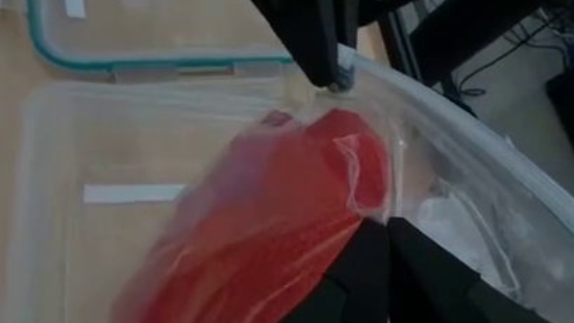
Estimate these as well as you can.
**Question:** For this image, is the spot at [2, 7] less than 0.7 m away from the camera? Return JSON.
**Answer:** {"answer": true}

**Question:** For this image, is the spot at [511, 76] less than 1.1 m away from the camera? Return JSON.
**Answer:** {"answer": false}

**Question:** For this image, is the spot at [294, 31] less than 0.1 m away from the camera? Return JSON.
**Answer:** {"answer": false}

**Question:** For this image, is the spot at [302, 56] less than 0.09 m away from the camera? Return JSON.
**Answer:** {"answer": false}

